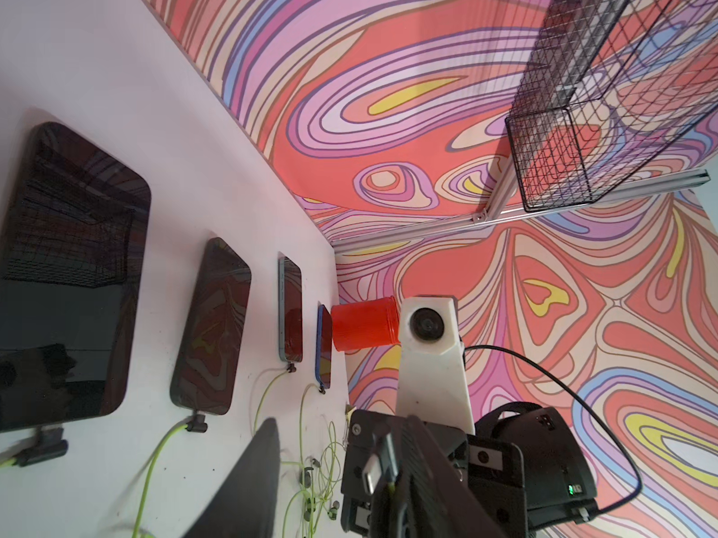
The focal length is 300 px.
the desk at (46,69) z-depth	16 centimeters.
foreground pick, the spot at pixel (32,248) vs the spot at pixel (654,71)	The spot at pixel (32,248).
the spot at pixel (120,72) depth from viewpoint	21 centimeters.
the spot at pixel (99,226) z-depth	17 centimeters.
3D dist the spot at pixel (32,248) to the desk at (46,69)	10 centimeters.
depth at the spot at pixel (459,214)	87 centimeters.
